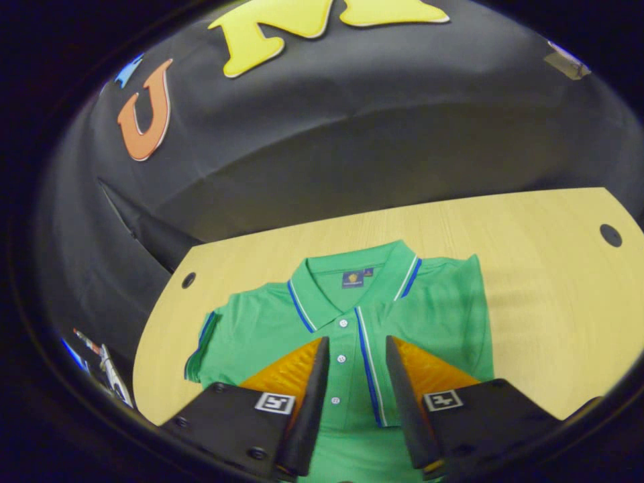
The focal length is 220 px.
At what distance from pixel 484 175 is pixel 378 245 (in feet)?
0.721

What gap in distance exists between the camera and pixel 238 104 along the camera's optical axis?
0.252m

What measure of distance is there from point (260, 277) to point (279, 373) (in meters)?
0.276

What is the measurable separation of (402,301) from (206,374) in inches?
12.21

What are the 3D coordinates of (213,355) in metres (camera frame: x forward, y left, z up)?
(0.255, 0.175, -0.193)

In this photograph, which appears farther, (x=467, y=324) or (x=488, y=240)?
(x=488, y=240)

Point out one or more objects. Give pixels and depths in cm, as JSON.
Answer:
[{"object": "green shirt", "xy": [258, 322], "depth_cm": 27.8}, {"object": "wooden table", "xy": [528, 268], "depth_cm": 16.5}]

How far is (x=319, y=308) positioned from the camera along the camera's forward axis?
0.253m

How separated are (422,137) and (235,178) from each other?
328 mm

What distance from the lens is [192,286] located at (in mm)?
431

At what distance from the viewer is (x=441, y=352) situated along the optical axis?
0.152m

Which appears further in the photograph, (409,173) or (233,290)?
(233,290)

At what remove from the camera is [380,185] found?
32.5 centimetres

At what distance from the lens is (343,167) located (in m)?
0.312

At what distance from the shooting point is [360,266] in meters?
0.284

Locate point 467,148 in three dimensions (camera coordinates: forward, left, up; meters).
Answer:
(0.230, -0.202, 0.157)

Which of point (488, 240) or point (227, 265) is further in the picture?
point (227, 265)

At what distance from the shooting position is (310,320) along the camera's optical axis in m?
0.244
